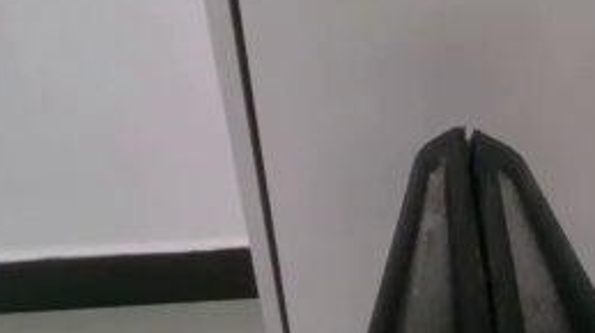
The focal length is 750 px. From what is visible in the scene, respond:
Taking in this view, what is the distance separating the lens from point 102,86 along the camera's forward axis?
616 millimetres

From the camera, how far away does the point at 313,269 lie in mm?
349

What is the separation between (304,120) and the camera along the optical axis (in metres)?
0.295

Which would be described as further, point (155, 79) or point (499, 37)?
point (155, 79)

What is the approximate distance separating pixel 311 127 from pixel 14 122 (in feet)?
1.363

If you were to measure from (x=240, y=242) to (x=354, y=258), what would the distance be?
1.256 feet

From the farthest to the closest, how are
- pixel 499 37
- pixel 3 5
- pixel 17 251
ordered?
pixel 17 251 → pixel 3 5 → pixel 499 37

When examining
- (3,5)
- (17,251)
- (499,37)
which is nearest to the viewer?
(499,37)

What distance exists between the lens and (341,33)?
27.1 centimetres

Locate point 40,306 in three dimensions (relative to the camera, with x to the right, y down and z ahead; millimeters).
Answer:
(-246, 137, 767)

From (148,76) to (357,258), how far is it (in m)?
0.320

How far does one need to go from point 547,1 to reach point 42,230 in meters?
0.569

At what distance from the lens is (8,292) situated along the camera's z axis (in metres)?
0.758

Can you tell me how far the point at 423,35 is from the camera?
27.2 cm

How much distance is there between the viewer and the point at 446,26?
0.886 ft

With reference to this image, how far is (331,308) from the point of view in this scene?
36.7 centimetres

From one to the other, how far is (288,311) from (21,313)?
1.618 ft

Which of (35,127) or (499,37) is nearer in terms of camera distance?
(499,37)

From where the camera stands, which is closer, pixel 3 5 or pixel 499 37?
pixel 499 37

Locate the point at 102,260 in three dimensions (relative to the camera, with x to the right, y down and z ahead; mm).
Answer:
(-180, 89, 733)

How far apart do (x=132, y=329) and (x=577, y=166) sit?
1.773ft

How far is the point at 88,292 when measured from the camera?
0.756 metres

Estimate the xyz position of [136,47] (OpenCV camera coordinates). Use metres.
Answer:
(-0.119, -0.090, 0.592)
